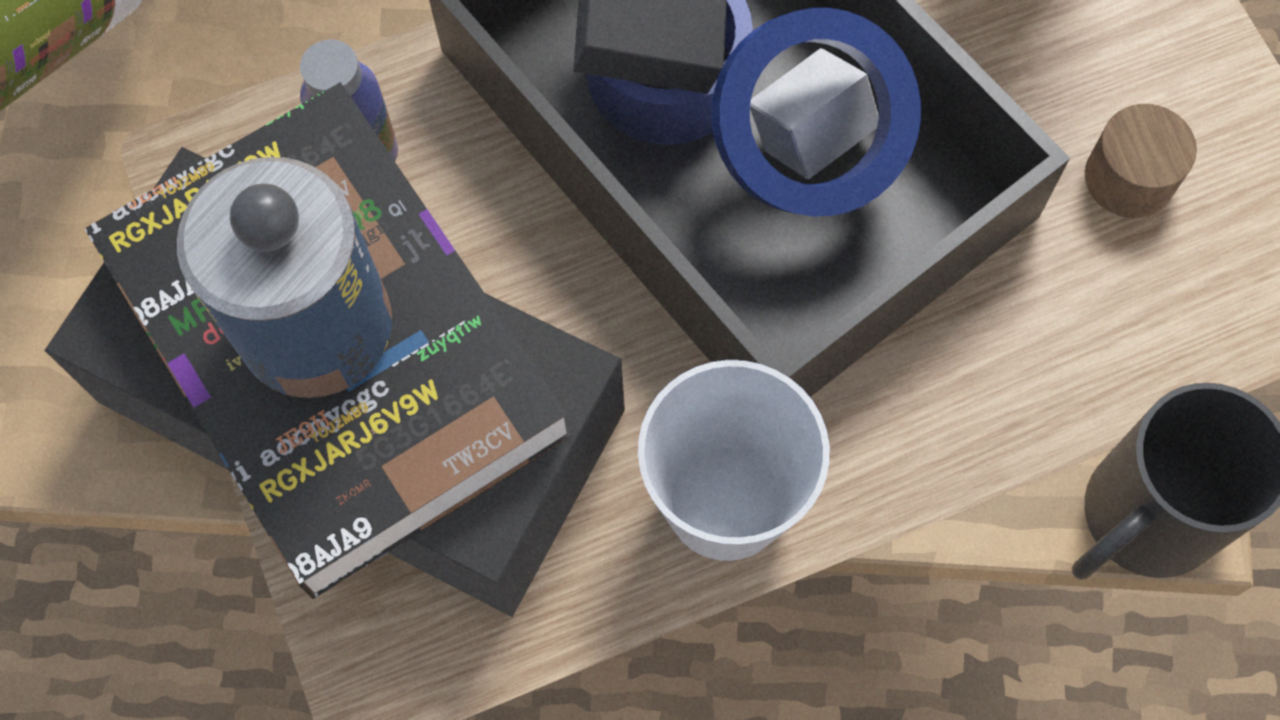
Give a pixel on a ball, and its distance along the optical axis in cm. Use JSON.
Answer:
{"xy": [264, 217], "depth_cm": 65.3}

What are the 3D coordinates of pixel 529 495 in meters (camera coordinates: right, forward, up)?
(-0.053, 0.790, -0.065)

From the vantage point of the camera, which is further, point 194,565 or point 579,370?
point 194,565

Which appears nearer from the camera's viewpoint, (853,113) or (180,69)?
(853,113)

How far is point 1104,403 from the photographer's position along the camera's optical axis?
0.891 m

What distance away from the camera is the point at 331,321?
2.291 ft

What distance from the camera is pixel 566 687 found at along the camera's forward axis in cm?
145.3

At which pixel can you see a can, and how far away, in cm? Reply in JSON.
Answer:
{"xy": [293, 291], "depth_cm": 67.1}

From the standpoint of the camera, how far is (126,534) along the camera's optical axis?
1505 millimetres

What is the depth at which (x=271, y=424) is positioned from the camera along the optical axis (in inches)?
30.21

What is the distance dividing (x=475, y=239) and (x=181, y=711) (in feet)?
2.352

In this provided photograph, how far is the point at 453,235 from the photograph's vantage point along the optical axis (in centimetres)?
93.0

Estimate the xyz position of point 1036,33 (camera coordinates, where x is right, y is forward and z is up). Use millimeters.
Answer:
(234, 968, 193)

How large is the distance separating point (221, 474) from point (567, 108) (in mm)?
285

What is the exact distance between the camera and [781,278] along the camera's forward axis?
0.915 m

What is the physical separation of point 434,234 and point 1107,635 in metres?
0.895

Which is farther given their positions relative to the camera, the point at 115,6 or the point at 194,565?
the point at 194,565

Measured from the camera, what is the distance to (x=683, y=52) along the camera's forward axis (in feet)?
2.849
